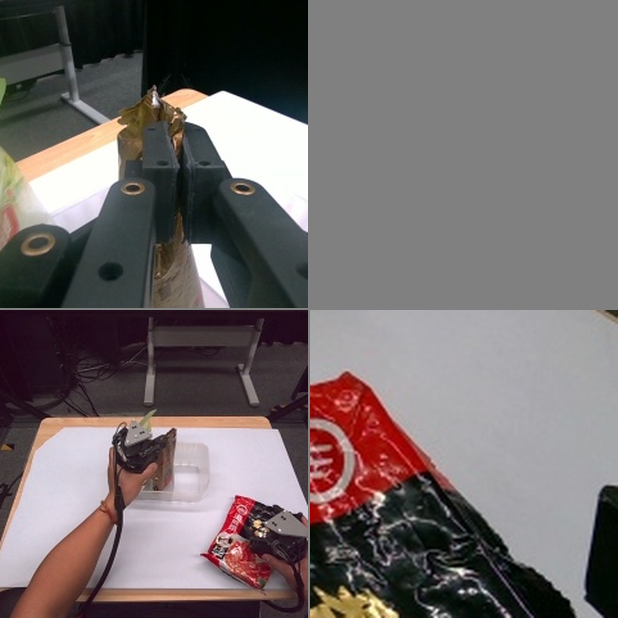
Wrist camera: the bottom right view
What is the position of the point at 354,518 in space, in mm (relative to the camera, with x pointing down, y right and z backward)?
(15, -30, -133)

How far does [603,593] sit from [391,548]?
5.4cm

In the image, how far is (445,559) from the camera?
5.22 inches

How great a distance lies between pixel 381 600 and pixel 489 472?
0.104 m

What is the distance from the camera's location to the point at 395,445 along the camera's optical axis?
0.484 feet

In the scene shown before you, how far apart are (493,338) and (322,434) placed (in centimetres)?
18.4

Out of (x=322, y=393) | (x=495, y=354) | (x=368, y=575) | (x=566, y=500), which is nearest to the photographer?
(x=368, y=575)

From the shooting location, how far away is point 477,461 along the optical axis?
220 millimetres

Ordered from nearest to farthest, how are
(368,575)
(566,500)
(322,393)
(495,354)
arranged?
(368,575) → (322,393) → (566,500) → (495,354)

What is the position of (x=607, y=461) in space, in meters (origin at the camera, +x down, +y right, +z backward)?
(-0.001, 0.069, -0.272)

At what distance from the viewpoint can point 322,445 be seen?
141 millimetres

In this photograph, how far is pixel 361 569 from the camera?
126 millimetres

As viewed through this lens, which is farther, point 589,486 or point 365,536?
point 589,486

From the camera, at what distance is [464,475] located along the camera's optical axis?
209 mm

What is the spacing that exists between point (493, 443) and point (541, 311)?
0.548ft

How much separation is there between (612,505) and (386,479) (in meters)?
0.064

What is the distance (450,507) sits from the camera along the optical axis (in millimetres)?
140

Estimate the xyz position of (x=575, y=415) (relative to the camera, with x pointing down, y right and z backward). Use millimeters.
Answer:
(-25, 57, -287)

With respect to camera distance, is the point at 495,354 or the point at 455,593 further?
the point at 495,354

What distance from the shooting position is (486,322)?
314mm

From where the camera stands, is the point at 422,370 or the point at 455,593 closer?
the point at 455,593

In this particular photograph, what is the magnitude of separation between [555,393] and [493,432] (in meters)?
0.068

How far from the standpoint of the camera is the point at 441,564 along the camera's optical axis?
132 mm
